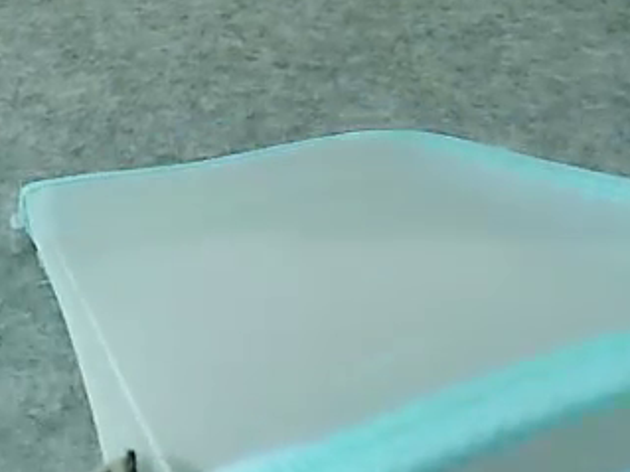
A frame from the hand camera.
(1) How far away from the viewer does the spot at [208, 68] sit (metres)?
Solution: 0.311
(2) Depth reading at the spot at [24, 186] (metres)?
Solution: 0.262
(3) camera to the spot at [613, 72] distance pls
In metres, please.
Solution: 0.311
